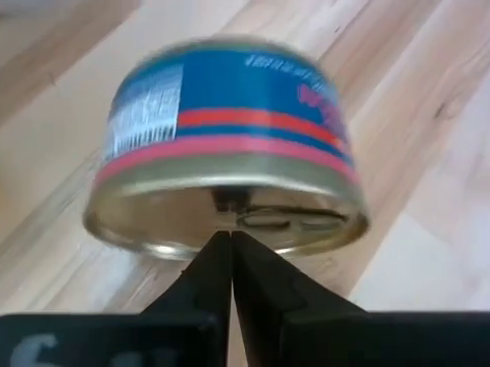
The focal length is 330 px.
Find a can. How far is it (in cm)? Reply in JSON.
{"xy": [229, 161], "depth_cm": 7.0}
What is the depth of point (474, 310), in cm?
14.3
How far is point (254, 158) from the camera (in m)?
0.071
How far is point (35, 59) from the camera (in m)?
0.171
